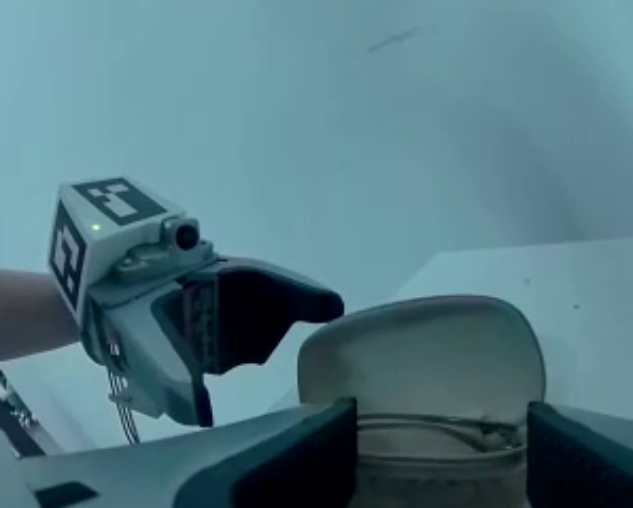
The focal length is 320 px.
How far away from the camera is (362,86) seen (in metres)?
0.447

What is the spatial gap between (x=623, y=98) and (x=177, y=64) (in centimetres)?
75.1

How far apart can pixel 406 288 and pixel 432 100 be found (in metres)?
0.278

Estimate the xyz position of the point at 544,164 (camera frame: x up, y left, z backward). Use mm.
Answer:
(140, -337, -389)

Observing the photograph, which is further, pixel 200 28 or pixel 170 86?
pixel 170 86

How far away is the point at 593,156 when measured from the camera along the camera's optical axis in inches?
13.93

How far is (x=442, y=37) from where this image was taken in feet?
1.255

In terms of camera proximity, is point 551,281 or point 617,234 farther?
point 617,234

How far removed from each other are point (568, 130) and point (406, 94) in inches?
10.15

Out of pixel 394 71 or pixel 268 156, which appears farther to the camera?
pixel 268 156

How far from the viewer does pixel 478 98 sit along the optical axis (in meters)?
0.394

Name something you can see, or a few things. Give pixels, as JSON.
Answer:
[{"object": "case", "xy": [423, 362]}]

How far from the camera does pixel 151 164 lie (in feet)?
2.034

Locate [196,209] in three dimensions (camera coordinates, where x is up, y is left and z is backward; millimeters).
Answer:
(80, 225, -617)

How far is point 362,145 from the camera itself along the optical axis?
477mm

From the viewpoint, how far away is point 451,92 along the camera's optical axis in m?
0.406

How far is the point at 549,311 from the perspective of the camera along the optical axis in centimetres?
20.0

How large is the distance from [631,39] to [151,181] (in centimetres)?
86.3
